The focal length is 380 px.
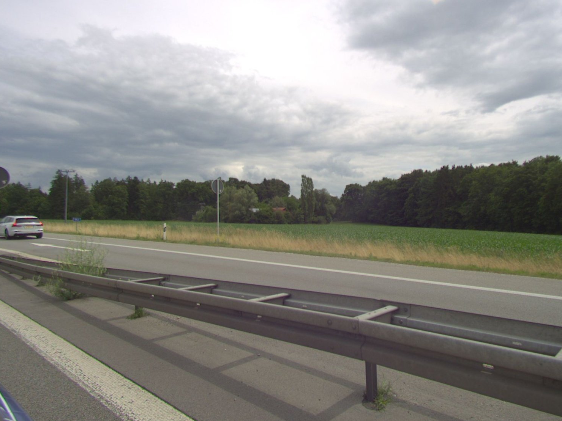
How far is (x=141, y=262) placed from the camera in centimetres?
1249

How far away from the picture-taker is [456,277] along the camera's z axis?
29.9 ft

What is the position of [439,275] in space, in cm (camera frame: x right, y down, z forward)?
(394, 158, 923)

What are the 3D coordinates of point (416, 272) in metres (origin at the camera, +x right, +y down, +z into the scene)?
(3.58, 1.60, 9.81)

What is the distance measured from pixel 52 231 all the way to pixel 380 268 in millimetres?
20233

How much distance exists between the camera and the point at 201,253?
15500 mm

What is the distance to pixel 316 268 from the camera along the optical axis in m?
11.0

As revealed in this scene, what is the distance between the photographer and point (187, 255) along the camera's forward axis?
14428mm

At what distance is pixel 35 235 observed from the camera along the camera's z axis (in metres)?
22.2

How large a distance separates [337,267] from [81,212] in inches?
1115

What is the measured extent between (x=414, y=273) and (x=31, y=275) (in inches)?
349

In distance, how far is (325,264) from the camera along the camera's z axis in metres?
11.4

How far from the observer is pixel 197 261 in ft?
41.0

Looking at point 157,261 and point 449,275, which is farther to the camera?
point 157,261

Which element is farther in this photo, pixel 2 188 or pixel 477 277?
pixel 2 188

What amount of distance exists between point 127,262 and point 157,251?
3738 millimetres

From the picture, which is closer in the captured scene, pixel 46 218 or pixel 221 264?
pixel 221 264

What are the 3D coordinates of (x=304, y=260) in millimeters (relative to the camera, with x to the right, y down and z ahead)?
(807, 1649, 12813)

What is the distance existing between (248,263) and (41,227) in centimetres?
1654

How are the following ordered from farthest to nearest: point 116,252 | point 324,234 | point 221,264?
point 324,234 > point 116,252 > point 221,264

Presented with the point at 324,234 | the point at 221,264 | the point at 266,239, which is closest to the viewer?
the point at 221,264

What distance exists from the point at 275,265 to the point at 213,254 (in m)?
4.26

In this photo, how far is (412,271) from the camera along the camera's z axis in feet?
32.8
